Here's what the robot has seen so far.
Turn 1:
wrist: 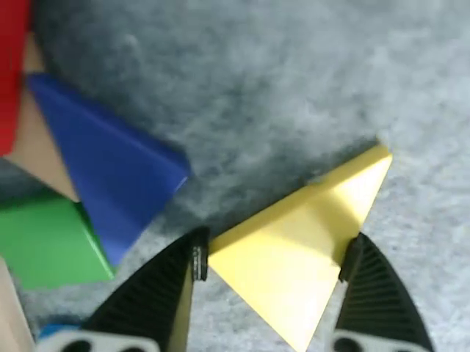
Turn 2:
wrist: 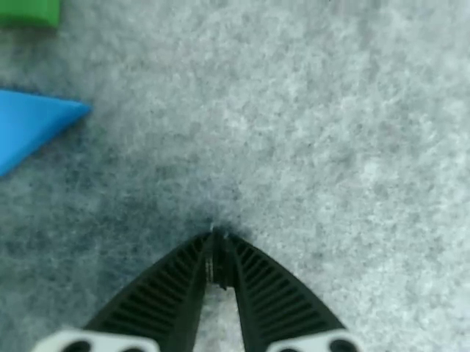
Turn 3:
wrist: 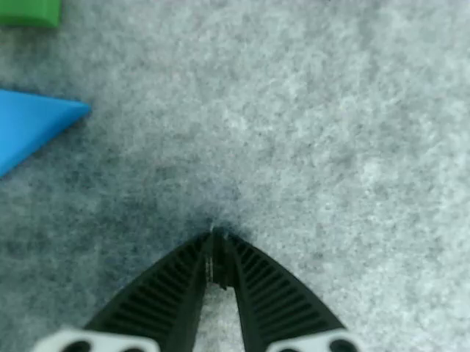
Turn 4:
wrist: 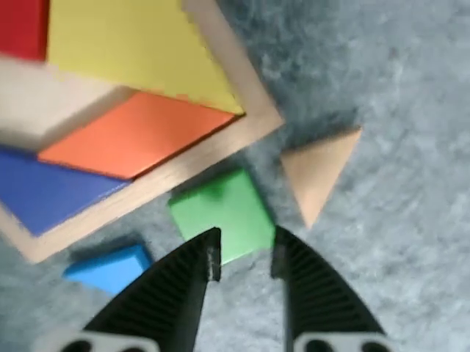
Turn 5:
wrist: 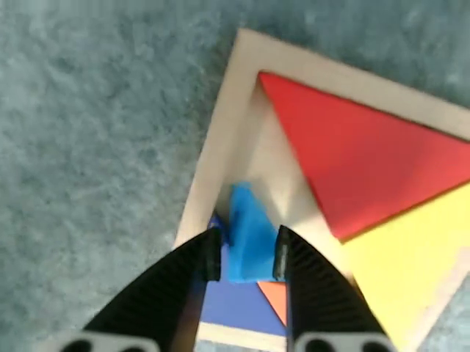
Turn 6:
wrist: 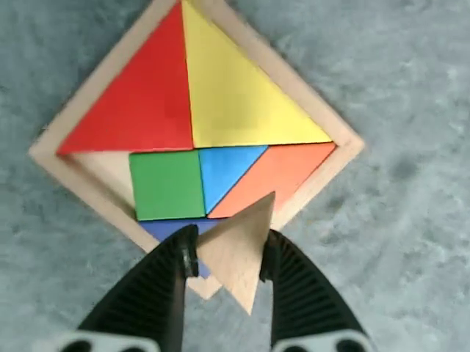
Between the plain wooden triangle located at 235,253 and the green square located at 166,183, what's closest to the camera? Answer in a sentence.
In the depth comparison of the plain wooden triangle located at 235,253 and the green square located at 166,183, the closer one is the plain wooden triangle.
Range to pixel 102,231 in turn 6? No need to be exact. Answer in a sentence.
The range from the camera to pixel 102,231 in turn 6 is 19 cm.
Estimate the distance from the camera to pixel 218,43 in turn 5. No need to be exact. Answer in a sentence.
The distance from the camera to pixel 218,43 in turn 5 is 11 cm.
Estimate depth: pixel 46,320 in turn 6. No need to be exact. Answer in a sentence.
The camera sees pixel 46,320 in turn 6 at a depth of 20 cm.
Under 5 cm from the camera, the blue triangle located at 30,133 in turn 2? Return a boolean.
False
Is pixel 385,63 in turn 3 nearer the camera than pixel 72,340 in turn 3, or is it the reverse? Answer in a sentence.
Comparing pixel 385,63 in turn 3 with pixel 72,340 in turn 3, the nearer to the camera is pixel 72,340 in turn 3.
